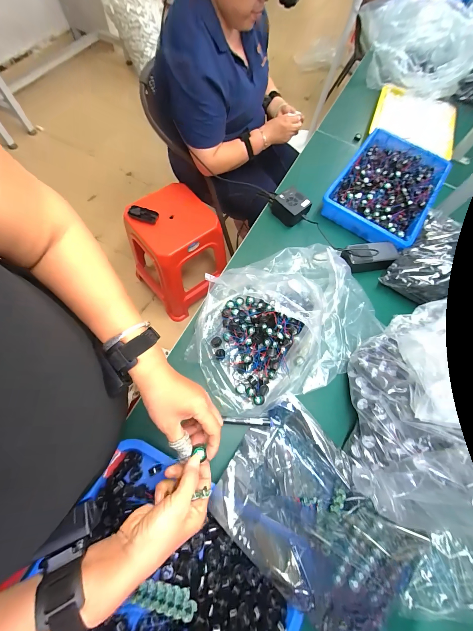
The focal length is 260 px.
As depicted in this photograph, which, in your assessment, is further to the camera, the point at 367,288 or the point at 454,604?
the point at 367,288

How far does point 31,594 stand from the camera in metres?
0.232

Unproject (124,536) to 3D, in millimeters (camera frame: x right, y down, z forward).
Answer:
(-120, 237, 274)

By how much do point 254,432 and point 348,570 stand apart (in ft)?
0.774

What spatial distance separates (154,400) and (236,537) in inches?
9.83

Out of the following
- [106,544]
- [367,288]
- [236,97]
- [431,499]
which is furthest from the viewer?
[236,97]

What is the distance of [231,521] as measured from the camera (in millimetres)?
382

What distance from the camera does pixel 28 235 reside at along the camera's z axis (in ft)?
0.770

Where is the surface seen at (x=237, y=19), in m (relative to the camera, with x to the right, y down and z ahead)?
(0.003, -0.865, 0.747)

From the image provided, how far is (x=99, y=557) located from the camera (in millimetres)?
262

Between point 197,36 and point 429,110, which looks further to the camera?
point 429,110

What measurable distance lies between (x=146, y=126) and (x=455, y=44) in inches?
63.80

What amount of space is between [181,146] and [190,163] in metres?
0.066

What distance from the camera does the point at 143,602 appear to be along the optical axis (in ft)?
1.253

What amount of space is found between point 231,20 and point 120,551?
1228 mm

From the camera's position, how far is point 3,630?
0.693 ft

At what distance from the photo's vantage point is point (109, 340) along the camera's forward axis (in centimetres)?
30.5

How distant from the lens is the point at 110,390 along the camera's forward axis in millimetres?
337

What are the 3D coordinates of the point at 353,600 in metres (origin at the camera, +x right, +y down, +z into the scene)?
(0.174, 0.423, 0.379)

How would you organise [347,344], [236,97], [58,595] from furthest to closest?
[236,97] > [347,344] > [58,595]

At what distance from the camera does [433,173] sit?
73.1cm

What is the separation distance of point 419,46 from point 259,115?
0.645 metres

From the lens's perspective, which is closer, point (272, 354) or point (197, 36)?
point (272, 354)
